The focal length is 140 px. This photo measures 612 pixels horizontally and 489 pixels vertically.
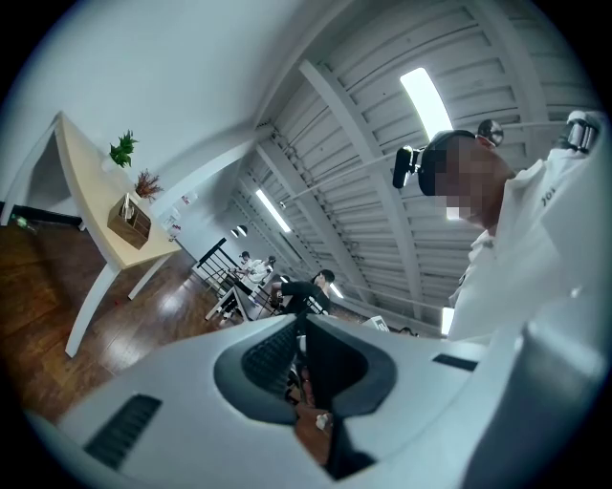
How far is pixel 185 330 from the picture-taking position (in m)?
1.26

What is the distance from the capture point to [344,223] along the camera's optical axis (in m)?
2.82

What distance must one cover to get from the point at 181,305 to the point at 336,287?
388.6 centimetres

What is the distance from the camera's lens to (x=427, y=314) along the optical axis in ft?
9.00

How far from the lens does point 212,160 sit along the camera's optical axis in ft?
5.42

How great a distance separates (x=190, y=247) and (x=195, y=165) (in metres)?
3.10

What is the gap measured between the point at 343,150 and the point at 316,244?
112.25 inches

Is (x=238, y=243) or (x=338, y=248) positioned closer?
(x=338, y=248)

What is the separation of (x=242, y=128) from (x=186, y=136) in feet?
3.19

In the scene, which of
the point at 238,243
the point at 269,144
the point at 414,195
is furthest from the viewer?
the point at 238,243

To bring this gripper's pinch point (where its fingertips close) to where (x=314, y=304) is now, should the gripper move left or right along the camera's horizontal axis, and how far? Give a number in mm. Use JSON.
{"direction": "right", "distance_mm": 59}

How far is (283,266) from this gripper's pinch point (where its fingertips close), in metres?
4.96

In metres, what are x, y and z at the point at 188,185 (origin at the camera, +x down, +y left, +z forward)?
(-0.862, 1.711, 1.699)

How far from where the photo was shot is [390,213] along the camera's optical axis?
168.8 cm

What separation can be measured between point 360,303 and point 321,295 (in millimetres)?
3719

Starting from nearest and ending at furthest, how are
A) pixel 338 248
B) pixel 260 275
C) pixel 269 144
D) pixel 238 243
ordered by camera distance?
pixel 269 144 < pixel 260 275 < pixel 338 248 < pixel 238 243

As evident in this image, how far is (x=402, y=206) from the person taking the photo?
1704 mm

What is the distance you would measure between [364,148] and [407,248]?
1512 mm

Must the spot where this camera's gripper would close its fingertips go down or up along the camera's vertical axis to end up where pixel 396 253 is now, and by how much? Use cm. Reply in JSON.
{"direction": "down", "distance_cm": 12.0}

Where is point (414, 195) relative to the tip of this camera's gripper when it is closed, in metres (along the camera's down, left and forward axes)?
(-0.676, -1.369, 1.418)

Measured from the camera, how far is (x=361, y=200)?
216.5 centimetres

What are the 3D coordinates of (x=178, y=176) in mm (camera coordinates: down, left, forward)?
(-879, 1634, 1400)

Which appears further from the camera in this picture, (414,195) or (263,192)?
(263,192)

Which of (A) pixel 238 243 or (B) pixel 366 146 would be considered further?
(A) pixel 238 243

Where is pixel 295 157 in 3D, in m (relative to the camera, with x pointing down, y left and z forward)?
(-1.560, 0.172, 2.347)

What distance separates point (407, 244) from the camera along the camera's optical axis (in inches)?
73.54

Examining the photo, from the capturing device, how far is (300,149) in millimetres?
2164
